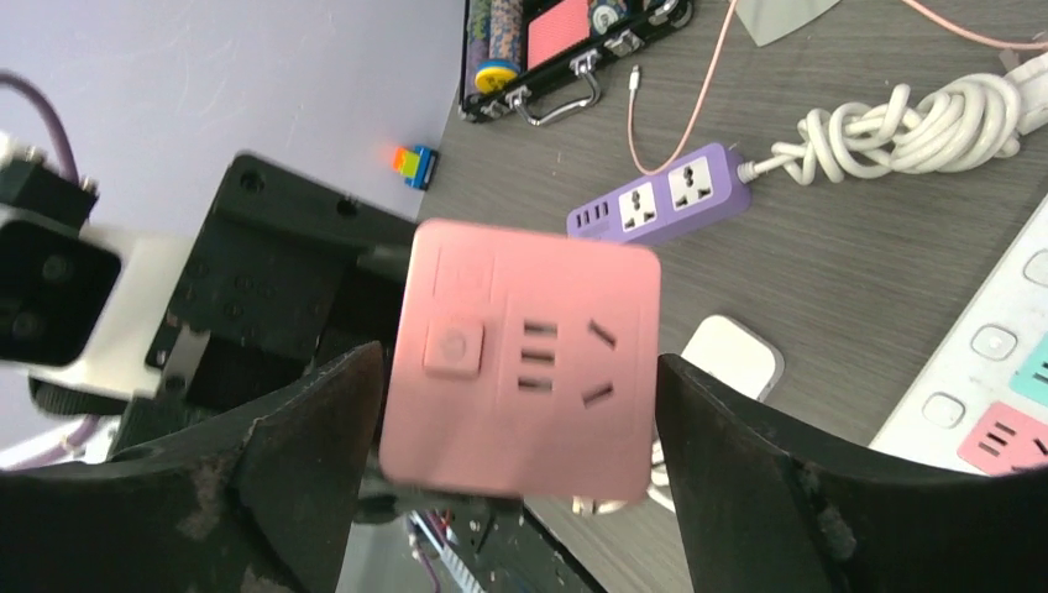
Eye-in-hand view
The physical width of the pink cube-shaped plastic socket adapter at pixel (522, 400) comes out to fifty-eight millimetres.
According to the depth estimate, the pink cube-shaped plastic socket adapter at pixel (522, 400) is one hundred seventeen millimetres from the camera.
